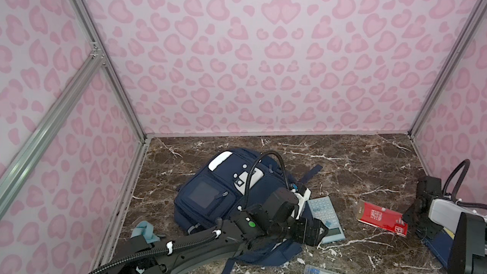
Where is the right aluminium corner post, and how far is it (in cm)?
(438, 87), 106.0 cm
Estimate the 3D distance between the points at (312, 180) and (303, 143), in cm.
19.0
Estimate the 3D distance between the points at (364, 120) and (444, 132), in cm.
29.7
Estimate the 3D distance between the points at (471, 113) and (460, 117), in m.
0.052
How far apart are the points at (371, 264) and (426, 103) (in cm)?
67.8
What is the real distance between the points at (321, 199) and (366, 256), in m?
0.228
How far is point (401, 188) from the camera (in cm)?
105.5
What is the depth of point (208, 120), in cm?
121.2
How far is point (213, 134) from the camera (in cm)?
126.0
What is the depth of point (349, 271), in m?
0.863
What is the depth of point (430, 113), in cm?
114.5
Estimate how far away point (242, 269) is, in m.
0.870
